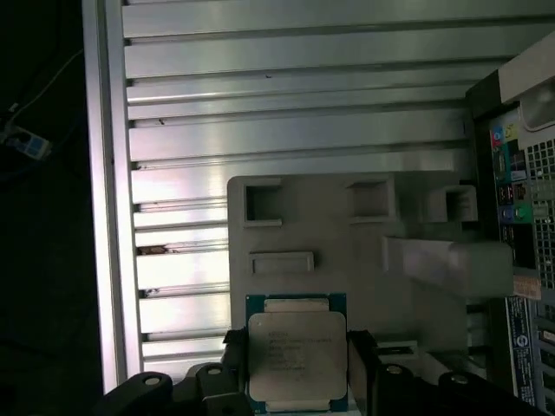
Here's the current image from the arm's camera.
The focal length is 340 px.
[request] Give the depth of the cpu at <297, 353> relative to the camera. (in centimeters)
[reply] about 14.2 cm
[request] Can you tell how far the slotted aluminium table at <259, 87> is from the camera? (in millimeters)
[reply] about 325 mm
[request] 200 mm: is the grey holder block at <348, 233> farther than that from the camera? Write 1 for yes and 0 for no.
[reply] 1
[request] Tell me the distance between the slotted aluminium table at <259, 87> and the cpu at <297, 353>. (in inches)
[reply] about 10.1 in
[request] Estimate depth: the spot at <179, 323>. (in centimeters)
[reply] about 31.4 cm
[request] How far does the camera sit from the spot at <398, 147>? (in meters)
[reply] about 0.327 m
